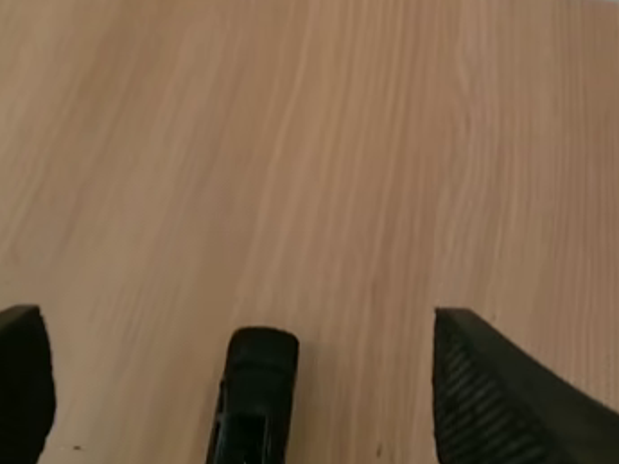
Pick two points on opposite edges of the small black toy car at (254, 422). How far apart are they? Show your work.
Physical size: about 2.6 cm
Edges: (216, 418), (287, 427)
Apparent size = sqrt((287 - 216)^2 + (427 - 418)^2) = 72 px
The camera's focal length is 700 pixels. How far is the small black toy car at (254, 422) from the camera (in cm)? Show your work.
Distance = focal length * physical size / apparent size = 700 * 2.6 / 72 = 25.3 cm
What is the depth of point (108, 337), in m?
0.282
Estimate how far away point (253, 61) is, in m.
0.354
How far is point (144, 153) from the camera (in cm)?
32.6
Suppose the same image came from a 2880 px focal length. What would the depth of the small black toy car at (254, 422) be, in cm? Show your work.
Distance = focal length * physical size / apparent size = 2880 * 2.6 / 72 = 104.0 cm
